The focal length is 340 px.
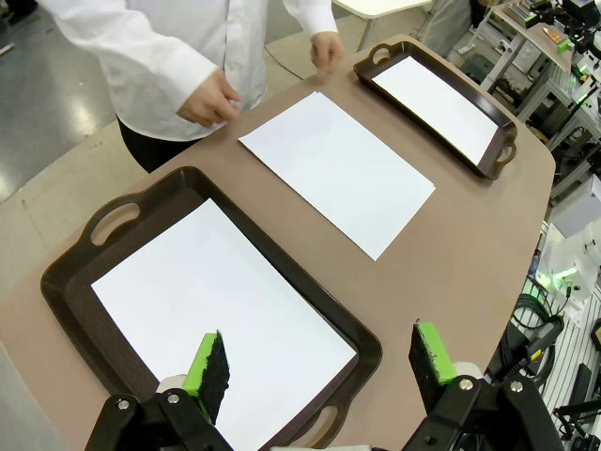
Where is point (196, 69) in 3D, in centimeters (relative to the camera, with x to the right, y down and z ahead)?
(-13.7, -21.2, 40.9)

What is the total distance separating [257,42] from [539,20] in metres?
0.595

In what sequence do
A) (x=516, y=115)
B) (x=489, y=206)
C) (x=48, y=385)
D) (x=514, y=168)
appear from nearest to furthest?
(x=48, y=385) < (x=489, y=206) < (x=514, y=168) < (x=516, y=115)

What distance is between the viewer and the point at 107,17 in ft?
1.140

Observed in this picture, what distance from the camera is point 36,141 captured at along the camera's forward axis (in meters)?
1.391

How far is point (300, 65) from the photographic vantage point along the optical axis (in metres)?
2.046

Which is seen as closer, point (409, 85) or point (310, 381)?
point (310, 381)

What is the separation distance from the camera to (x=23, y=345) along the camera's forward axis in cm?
33.0

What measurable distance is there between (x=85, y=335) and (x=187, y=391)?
14.39 inches

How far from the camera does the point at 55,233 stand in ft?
4.001

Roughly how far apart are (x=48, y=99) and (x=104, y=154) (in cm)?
69.2

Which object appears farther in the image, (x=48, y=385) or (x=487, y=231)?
(x=487, y=231)

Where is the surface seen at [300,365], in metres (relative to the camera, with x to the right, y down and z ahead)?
(0.001, 0.173, 0.406)

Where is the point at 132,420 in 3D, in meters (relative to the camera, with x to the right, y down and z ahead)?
(-0.048, 0.055, 0.078)

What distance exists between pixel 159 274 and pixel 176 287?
0.093ft

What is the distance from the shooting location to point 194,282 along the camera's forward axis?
0.425 m

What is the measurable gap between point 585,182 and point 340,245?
7.498 ft

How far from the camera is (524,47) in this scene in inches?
117.40

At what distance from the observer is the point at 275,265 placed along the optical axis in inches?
18.02

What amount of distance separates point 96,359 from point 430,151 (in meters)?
0.673

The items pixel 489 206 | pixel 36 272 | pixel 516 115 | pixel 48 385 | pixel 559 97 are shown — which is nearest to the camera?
pixel 48 385

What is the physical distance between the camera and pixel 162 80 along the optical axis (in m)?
0.401

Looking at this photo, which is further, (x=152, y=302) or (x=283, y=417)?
(x=152, y=302)
